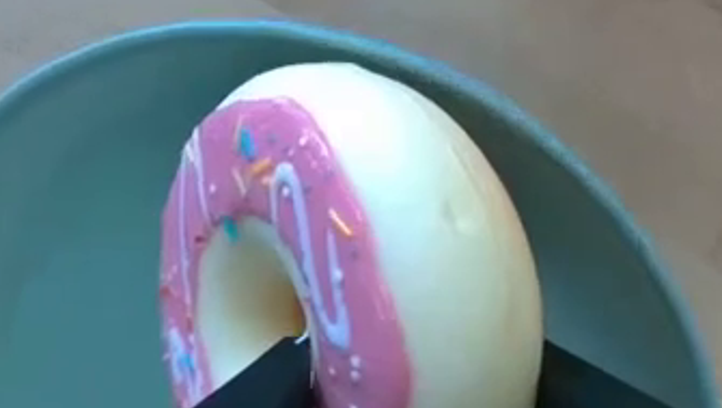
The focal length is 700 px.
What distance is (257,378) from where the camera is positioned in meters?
0.09

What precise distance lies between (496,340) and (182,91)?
0.09 meters

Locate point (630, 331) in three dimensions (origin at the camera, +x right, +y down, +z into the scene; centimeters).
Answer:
(5.6, 2.6, 14.4)

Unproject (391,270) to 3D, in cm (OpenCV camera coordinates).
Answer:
(0.4, 0.8, 8.2)

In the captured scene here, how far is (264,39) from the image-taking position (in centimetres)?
14.1

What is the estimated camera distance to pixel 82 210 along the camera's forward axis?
161mm

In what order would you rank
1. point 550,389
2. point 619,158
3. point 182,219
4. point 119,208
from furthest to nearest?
point 119,208 → point 619,158 → point 182,219 → point 550,389

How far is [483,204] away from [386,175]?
13 millimetres

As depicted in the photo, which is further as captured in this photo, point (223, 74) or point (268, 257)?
point (223, 74)

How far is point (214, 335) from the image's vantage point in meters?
0.12

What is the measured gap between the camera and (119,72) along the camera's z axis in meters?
0.15

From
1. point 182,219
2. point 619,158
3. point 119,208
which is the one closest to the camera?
point 182,219

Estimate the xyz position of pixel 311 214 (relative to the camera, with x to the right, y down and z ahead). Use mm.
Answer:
(-6, 1, 89)

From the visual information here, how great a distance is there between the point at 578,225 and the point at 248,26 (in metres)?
0.08

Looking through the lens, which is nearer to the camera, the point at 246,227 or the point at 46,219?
the point at 246,227

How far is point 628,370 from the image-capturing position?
0.14m

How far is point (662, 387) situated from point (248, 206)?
9.7 centimetres

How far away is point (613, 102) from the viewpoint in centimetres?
13.6

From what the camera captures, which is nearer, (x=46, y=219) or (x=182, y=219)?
(x=182, y=219)

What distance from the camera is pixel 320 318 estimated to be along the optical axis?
0.09 metres

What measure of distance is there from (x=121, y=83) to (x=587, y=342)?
112 mm

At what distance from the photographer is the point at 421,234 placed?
0.273 ft
